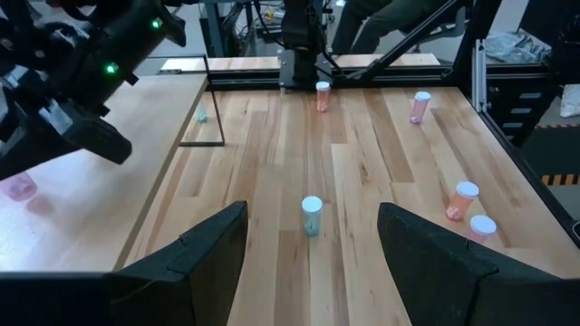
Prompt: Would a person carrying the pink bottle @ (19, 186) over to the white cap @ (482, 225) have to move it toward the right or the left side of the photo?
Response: right

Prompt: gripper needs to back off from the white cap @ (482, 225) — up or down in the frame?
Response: up

